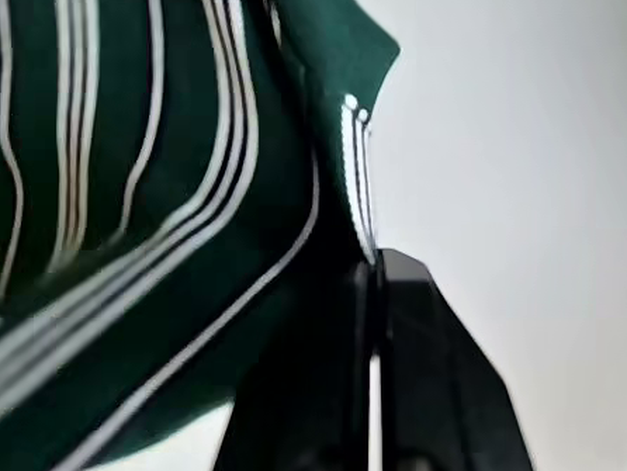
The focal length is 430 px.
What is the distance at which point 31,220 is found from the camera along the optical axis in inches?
5.98

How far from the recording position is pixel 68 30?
0.140 m

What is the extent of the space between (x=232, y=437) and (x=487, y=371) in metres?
0.037

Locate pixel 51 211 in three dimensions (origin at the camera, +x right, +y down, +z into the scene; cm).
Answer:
(-8.9, -0.8, 15.1)

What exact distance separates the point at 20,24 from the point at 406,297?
0.152 meters

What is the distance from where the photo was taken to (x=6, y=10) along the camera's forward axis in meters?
0.139

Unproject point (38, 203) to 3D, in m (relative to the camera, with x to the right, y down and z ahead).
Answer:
(-0.094, -0.011, 0.151)

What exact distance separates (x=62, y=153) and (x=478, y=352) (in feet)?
0.473

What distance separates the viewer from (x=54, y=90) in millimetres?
144

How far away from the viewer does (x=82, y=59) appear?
5.55 inches

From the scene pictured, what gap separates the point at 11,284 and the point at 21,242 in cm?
1.5

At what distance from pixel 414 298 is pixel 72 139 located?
13.0 centimetres

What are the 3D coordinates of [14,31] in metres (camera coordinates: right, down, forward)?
(-0.096, -0.066, 0.141)

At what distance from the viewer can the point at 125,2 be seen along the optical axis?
0.448 feet

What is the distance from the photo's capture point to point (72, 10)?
0.455 ft

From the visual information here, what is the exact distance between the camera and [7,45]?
0.142 m

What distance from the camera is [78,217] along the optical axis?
14.9 cm
